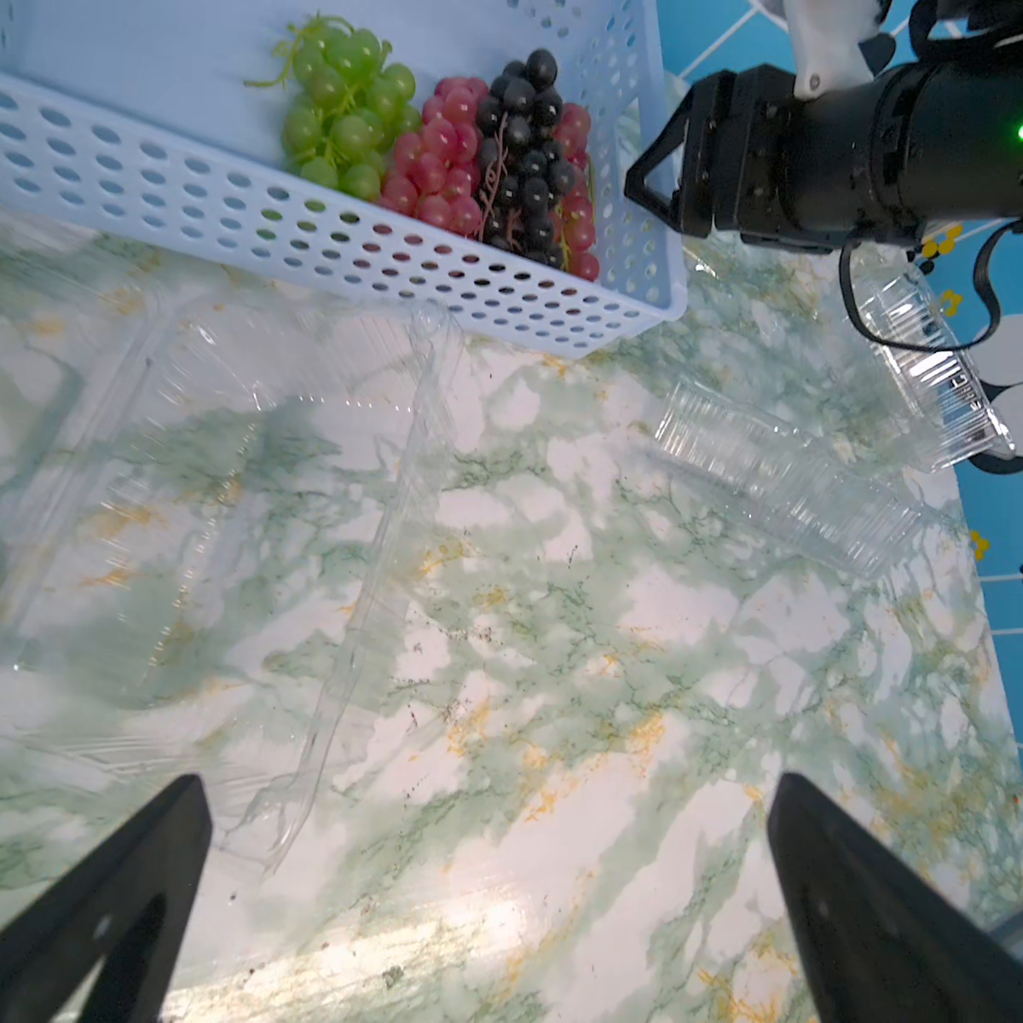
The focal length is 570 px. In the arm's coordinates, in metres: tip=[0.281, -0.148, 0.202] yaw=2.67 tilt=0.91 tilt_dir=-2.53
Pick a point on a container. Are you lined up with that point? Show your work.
Container: pixel (175, 627)
Spot straight below the gripper: (255, 723)
Gap right in the image ≈ -0.037 m
Gap up in the image ≈ 0.037 m
Image right, in the arm's axes = (cos(yaw), sin(yaw)) = (cos(2.67), sin(2.67)) = (-0.891, 0.454)
Image up, in the arm's axes = (-sin(yaw), cos(yaw)) = (-0.454, -0.891)
Move = gap right × image right + gap up × image up = -0.037 × (-0.891, 0.454) + 0.037 × (-0.454, -0.891) = (0.016, -0.050) m
New position = tip + move = (0.281, -0.148) + (0.016, -0.050) = (0.297, -0.198) m
Distance to move = √(0.016² + (-0.050)²) = 0.052 m
Lined up (within 0.02 m)? 0.052 ≥ 0.02, so no
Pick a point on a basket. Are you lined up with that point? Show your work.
Basket: pixel (112, 122)
Spot straight below the gripper: (255, 723)
Gap right in the image ≈ -0.083 m
Gap up in the image ≈ 0.191 m
Image right, in the arm's axes = (cos(yaw), sin(yaw)) = (cos(2.67), sin(2.67)) = (-0.891, 0.454)
Image up, in the arm's axes = (-sin(yaw), cos(yaw)) = (-0.454, -0.891)
Move = gap right × image right + gap up × image up = -0.083 × (-0.891, 0.454) + 0.191 × (-0.454, -0.891) = (-0.013, -0.208) m
New position = tip + move = (0.281, -0.148) + (-0.013, -0.208) = (0.268, -0.356) m
Distance to move = √((-0.013)² + (-0.208)²) = 0.208 m
Lined up (within 0.02 m)? 0.208 ≥ 0.02, so no
